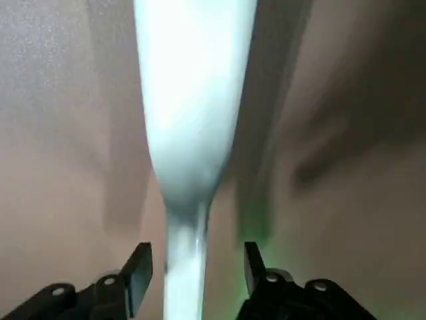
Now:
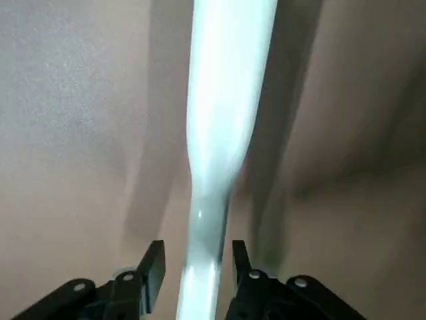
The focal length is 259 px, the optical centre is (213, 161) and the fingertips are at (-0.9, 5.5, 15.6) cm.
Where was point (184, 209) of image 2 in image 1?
[163, 201]
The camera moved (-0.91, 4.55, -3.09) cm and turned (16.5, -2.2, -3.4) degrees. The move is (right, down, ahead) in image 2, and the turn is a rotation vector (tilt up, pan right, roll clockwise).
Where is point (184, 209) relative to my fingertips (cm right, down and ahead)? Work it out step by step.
Match in image 1: (163, 201)
Lens distortion: small
Corrected for the turn = (163, 201) rotated by (-16.5, 2.2, 3.4) degrees = (164, 280)
Disparity in y = 280 - 209 = 71 px
Pixels from centre = 280 - 161 = 119 px
Depth = (focal length · move down - pixels from centre · move ahead) / disparity = (259 · 4.55 - 119 · (-3.09)) / 71 = (1178.45 - (-367.71)) / 71 = 1546.16 / 71 = 21.8 cm
Right of the camera = (x - centre x) · depth / focal length = (184 - 213) · 21.8 / 259 = -2.4 cm
Down from the camera = (y - centre y) · depth / focal length = (209 - 161) · 21.8 / 259 = 4.0 cm
Offset = (right, down, depth) - fingertips = (-2.4, 4.0, 21.8) - (-0.9, 5.5, 15.6) = (-1.5, -1.5, 6.2) cm
Is that point where the fingertips would close? no
